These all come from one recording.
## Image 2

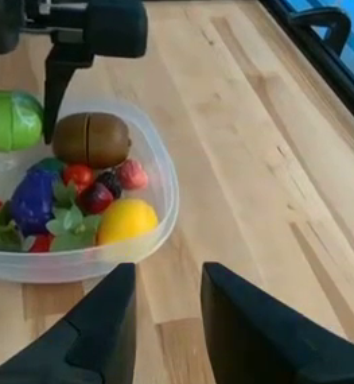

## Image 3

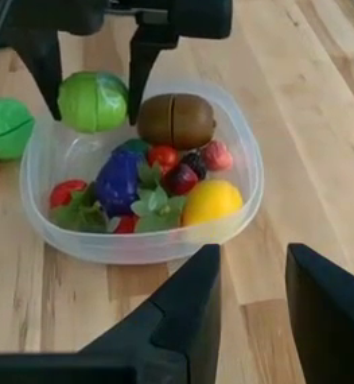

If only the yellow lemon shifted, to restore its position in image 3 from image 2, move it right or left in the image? Right
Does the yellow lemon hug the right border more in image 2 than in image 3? No
